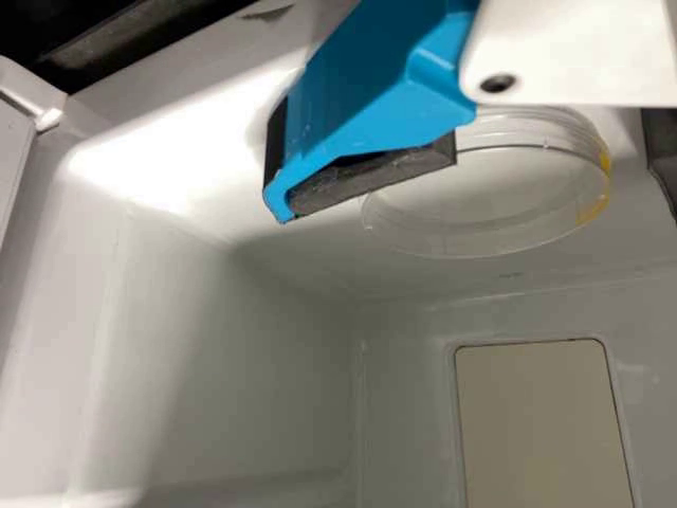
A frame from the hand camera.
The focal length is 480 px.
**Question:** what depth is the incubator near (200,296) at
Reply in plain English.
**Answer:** Somewhere near 9.1 inches.

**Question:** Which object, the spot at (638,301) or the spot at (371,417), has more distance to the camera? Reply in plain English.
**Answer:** The more distant is the spot at (371,417).

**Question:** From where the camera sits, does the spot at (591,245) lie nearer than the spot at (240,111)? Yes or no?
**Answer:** No

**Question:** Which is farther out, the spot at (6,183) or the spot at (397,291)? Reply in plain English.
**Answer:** The spot at (397,291) is the farther one.

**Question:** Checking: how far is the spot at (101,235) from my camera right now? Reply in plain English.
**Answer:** I'd say 7.4 inches.

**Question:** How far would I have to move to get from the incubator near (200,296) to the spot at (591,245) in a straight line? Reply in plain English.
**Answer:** Close to 8.4 inches.

